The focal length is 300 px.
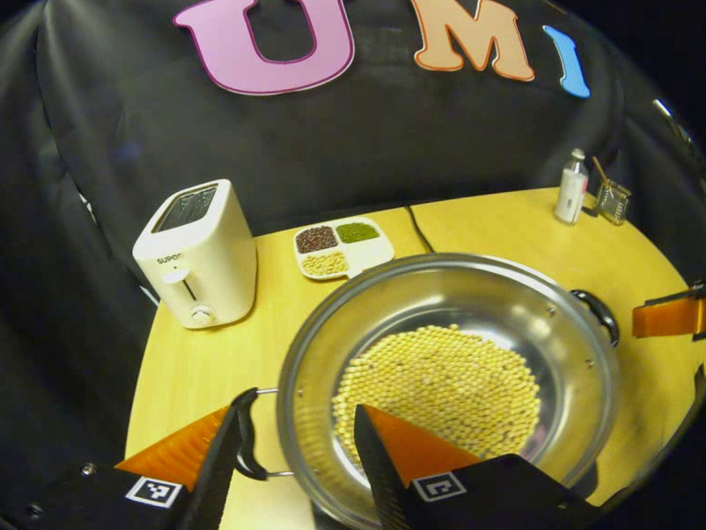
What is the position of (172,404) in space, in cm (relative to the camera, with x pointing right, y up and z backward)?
(-20.5, -18.8, -26.0)

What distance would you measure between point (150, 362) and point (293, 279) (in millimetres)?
257

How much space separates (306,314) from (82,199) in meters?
0.543

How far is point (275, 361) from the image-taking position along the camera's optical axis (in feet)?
1.049

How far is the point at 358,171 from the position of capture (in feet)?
1.814

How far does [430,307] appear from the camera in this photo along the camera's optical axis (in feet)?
0.911

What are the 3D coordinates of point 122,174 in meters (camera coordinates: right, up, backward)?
(-0.430, 0.213, -0.415)

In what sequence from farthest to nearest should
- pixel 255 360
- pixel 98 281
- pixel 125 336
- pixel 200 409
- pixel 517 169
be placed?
1. pixel 517 169
2. pixel 125 336
3. pixel 98 281
4. pixel 255 360
5. pixel 200 409

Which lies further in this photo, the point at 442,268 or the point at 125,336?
the point at 125,336

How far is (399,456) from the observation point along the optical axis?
0.294 feet

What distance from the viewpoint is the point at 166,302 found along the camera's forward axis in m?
0.324

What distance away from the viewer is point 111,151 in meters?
0.377

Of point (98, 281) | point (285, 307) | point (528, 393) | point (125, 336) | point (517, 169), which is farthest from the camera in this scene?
point (517, 169)

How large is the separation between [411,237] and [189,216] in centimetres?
36.6

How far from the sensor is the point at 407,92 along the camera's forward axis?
0.452 metres

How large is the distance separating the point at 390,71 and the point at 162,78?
40.2cm

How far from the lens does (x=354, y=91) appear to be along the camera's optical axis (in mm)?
441

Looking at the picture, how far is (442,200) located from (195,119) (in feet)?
1.753

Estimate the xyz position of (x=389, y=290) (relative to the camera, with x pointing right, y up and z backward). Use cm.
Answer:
(3.4, -2.6, -26.6)

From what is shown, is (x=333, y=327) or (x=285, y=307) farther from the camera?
(x=285, y=307)

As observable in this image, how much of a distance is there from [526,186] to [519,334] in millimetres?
591

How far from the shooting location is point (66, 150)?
32.4 cm

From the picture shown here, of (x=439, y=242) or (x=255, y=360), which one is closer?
(x=255, y=360)
